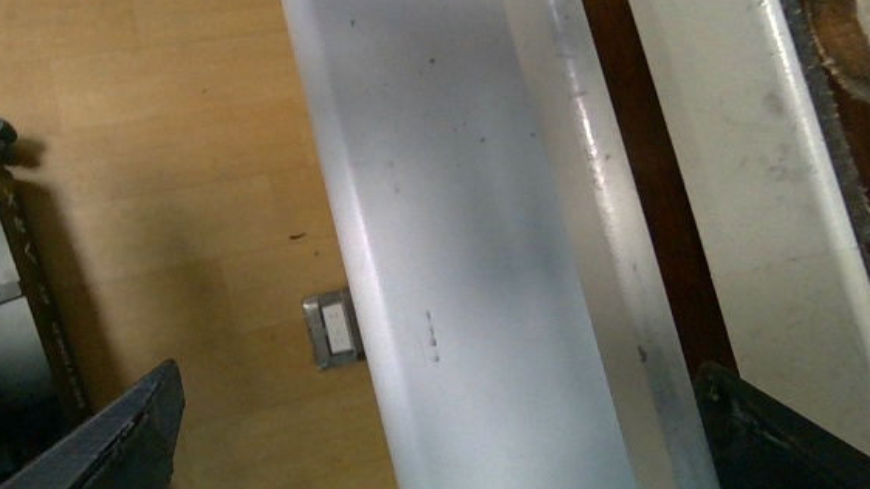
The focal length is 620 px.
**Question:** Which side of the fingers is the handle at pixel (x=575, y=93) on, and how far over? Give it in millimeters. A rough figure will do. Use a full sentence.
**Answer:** Relative to the jaws, the side-to-side position of the handle at pixel (x=575, y=93) is 25 millimetres to the right.

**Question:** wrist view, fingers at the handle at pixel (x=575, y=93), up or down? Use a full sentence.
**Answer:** Going by the hand-eye camera, the hand must shift toward the handle at pixel (x=575, y=93) up.

